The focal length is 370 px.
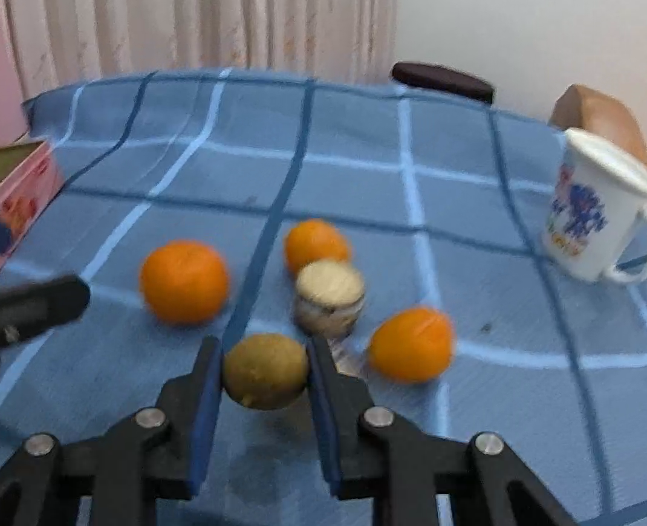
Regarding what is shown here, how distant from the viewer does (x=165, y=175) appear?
300 millimetres

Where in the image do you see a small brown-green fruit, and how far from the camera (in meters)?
(265, 370), 0.104 meters

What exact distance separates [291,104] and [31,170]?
0.270 metres

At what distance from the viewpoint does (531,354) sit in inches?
7.48

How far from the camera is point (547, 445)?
145 millimetres

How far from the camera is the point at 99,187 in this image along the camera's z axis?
0.925ft

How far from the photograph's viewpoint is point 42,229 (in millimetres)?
229

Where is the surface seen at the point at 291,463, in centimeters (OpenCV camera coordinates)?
(-1.0, 8.2, 13.5)

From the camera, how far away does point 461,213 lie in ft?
0.971

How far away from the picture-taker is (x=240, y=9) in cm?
116.8

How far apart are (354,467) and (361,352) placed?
11.8 centimetres

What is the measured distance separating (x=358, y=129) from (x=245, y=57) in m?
1.226

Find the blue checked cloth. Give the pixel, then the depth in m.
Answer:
(523, 422), 0.155 m

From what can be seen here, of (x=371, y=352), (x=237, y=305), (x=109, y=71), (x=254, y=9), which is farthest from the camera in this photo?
(x=254, y=9)

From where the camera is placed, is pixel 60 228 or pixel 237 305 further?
pixel 60 228

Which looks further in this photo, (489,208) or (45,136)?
(45,136)

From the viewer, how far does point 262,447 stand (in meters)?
0.139

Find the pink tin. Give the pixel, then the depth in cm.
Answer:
(28, 188), 22.2 cm

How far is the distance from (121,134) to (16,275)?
0.796 feet

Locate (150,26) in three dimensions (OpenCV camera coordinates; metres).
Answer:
(-0.561, -0.824, 0.981)
